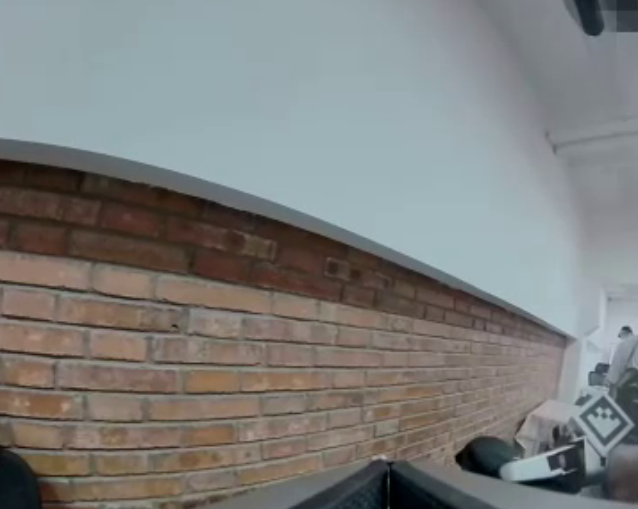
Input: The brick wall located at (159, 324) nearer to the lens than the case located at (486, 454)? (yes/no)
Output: no
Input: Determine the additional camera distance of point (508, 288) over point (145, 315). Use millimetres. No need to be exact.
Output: about 489mm
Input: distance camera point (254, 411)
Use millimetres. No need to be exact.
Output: about 554mm
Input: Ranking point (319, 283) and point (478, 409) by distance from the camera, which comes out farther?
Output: point (478, 409)
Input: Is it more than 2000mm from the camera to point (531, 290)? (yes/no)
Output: no
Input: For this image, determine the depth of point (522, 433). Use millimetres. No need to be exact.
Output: about 1283mm
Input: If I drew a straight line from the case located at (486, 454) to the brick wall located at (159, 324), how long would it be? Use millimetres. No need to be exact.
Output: about 601mm
